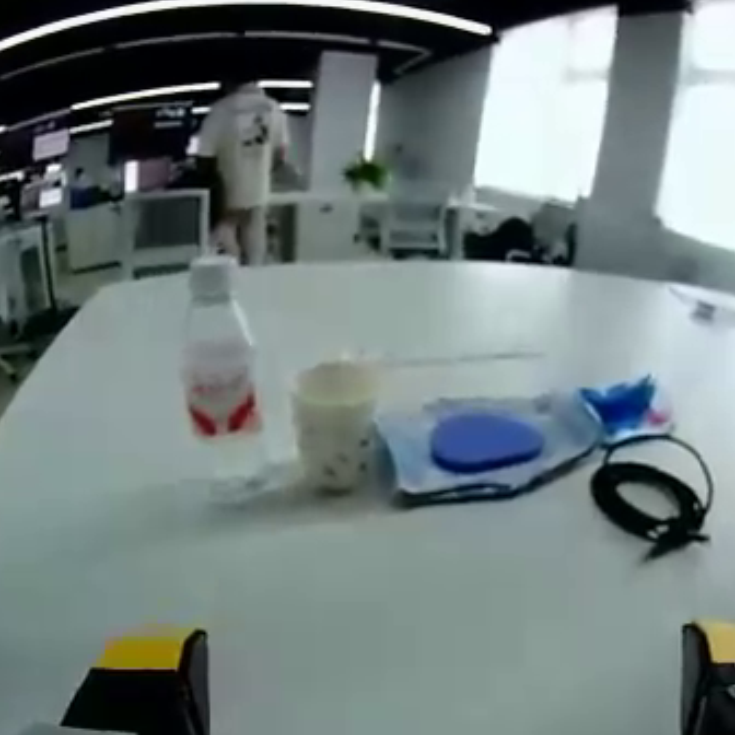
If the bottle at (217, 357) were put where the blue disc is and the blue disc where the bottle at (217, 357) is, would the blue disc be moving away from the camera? no
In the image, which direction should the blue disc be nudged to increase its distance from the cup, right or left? right
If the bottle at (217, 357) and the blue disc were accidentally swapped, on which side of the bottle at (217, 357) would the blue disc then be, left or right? left
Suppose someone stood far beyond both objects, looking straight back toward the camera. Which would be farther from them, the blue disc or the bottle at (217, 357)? the bottle
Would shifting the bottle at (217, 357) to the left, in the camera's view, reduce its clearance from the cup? no
